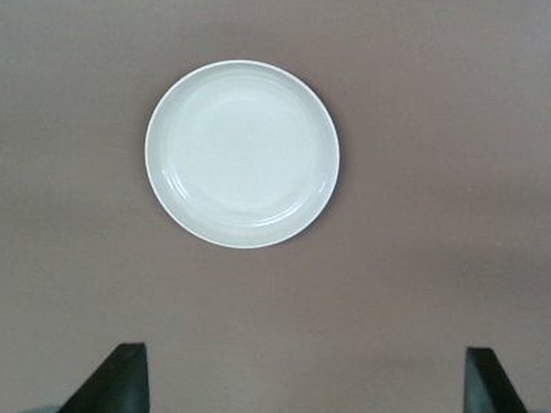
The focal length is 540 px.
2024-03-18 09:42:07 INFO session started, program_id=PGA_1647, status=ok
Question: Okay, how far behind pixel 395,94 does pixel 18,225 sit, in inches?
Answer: 3.3

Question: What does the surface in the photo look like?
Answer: plain brownish-grey surface

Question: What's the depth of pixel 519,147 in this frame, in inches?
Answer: 22.0

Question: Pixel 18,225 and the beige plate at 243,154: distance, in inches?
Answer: 10.4

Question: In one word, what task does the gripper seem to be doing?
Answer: grasping

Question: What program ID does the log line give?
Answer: PGA_1647

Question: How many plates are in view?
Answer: one

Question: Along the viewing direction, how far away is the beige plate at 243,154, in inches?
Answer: 23.0

